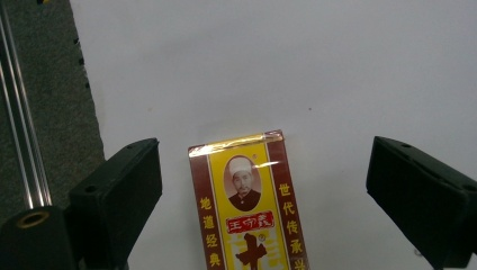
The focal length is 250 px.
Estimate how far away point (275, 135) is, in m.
0.147
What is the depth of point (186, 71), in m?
0.182
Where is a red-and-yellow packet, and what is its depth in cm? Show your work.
Pixel: (252, 236)
Endpoints: (200, 217), (295, 199)
Apparent size = √((295 − 200)² + (217 − 199)²) = 97 px
True size ≈ 5.6 cm
Depth = focal length × true size ÷ apparent size = 250 × 5.6 ÷ 97 = 14.4 cm
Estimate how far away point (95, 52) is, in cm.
19.1
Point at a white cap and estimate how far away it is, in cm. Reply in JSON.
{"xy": [239, 164], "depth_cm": 14.6}
